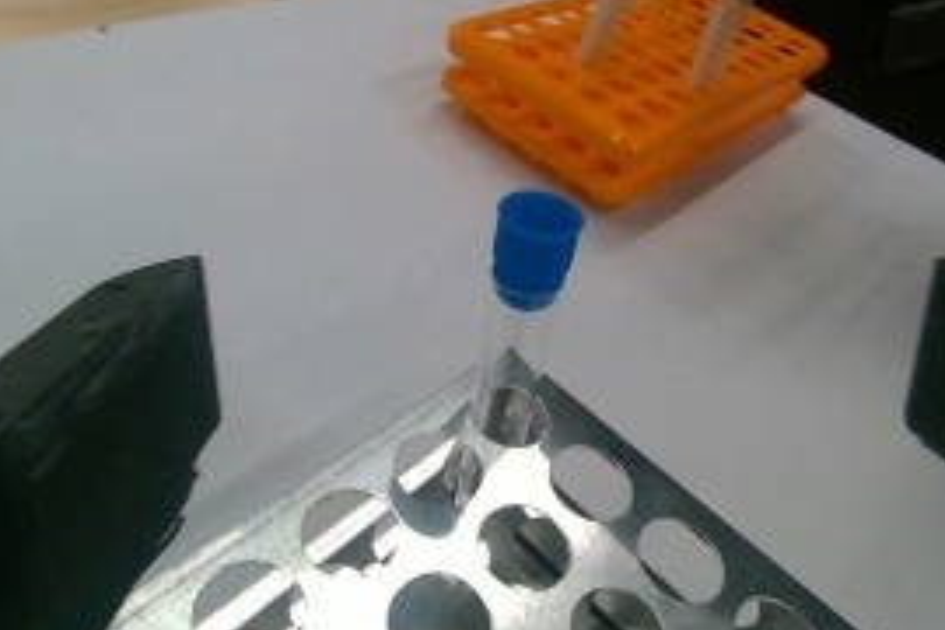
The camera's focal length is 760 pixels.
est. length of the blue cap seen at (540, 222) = 2 cm
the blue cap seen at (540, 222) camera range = 14 cm
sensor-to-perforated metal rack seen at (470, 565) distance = 14 cm
